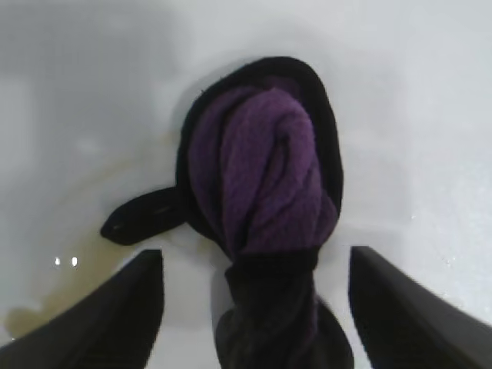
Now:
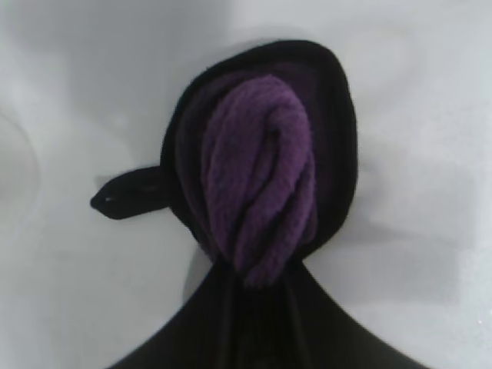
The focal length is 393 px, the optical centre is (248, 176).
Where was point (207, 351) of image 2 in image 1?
on the gripper
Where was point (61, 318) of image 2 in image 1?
out of view
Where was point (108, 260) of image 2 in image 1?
out of view
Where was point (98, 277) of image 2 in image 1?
out of view
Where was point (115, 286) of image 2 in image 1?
out of view
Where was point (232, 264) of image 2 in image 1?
on the gripper
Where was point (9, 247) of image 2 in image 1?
out of view
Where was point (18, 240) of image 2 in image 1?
out of view
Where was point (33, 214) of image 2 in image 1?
out of view
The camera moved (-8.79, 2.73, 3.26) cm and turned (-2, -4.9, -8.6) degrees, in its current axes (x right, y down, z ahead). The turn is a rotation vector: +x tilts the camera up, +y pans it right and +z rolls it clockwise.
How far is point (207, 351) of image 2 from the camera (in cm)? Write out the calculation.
In image 1: it moves with the camera, so can't triangulate
Depth by eye ≈ 6.8 cm
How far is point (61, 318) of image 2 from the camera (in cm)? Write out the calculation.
In image 1: out of view, so can't triangulate
Depth by eye ≈ 18.1 cm
